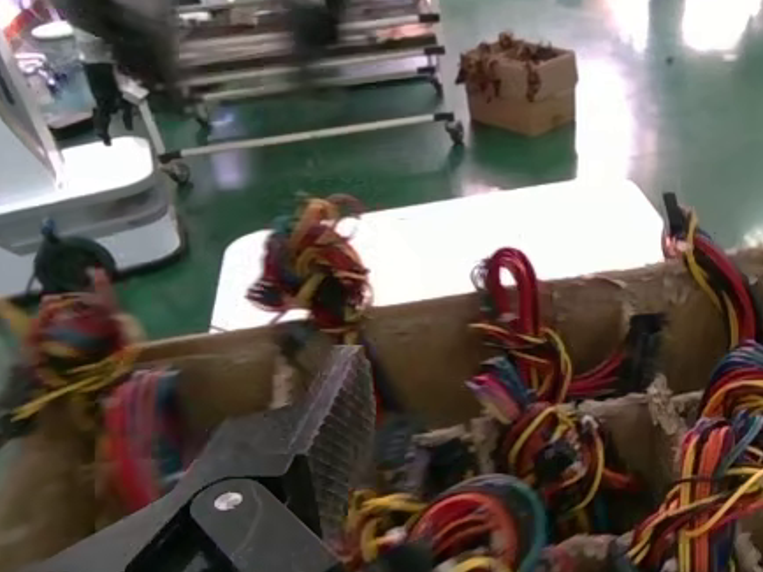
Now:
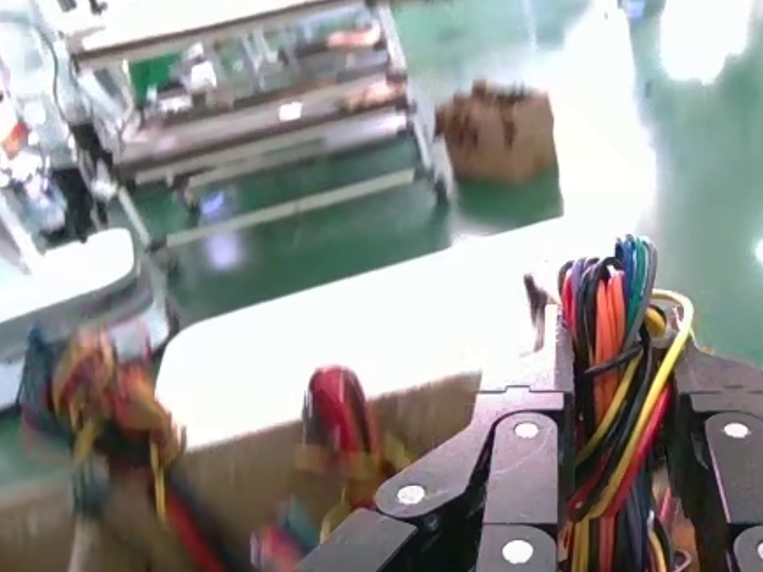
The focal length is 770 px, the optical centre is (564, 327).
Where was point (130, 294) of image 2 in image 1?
[145, 201]
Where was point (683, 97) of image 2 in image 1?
[700, 72]
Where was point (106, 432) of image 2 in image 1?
[322, 284]
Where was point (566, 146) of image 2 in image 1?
[584, 108]
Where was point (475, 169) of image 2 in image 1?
[493, 119]
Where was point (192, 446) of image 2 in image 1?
[376, 308]
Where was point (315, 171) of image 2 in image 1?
[330, 101]
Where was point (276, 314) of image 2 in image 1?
hidden
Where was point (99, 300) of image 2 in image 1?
[113, 202]
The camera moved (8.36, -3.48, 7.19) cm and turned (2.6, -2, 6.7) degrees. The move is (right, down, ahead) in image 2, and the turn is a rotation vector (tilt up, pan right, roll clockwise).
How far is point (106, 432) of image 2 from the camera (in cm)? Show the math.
Same point in image 1: (322, 284)
Lens distortion: small
Corrected for the turn = (322, 284) rotated by (-2.6, 2, -6.7) degrees = (350, 346)
Shift in x = 350 - 106 = 244 px
Pixels from centre = 350 - 564 = -214 px
Depth = (focal length · move right - pixels from centre · move ahead) / shift = (770 · 8.36 - (-214) · 7.19) / 244 = (6437.2 - (-1538.66)) / 244 = 7975.86 / 244 = 32.7 cm
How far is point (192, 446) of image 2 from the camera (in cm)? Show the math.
Same point in image 1: (376, 308)
Lens distortion: small
Corrected for the turn = (376, 308) rotated by (-2.6, 2, -6.7) degrees = (405, 363)
Shift in x = 405 - 192 = 213 px
Pixels from centre = 405 - 564 = -159 px
Depth = (focal length · move right - pixels from centre · move ahead) / shift = (770 · 8.36 - (-159) · 7.19) / 213 = (6437.2 - (-1143.21)) / 213 = 7580.41 / 213 = 35.6 cm
